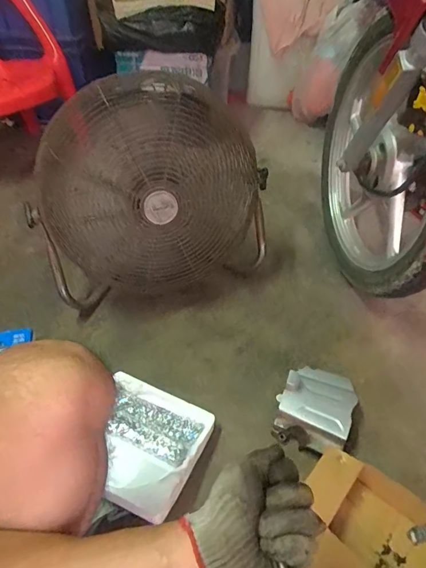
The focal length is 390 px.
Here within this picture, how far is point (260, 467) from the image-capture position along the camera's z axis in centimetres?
35.0

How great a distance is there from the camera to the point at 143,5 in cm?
111.8

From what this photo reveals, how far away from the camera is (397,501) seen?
644mm

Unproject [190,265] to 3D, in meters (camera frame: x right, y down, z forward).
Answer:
(-0.053, -0.043, 0.922)

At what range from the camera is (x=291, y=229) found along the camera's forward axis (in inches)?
48.10

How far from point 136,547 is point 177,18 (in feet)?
4.430

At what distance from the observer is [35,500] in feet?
1.047

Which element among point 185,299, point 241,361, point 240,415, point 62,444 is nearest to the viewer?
point 62,444

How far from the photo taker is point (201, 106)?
0.722 m

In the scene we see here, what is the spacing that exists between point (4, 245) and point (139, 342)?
1.775 feet

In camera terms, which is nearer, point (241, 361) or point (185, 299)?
point (241, 361)

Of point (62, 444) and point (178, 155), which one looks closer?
point (62, 444)

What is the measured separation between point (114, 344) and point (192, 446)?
1.054ft

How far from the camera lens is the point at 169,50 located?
1.178 m

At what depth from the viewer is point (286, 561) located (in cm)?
30.8

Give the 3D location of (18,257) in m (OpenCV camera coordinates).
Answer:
(-0.564, -0.075, 1.115)

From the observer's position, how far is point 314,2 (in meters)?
1.432

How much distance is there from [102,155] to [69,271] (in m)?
0.515

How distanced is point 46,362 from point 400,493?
630 mm

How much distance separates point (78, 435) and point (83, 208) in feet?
1.803

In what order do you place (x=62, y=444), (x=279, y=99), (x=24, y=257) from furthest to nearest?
(x=279, y=99) → (x=24, y=257) → (x=62, y=444)

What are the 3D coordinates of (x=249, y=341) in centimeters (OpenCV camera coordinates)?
(8.7, 13.7, 91.8)
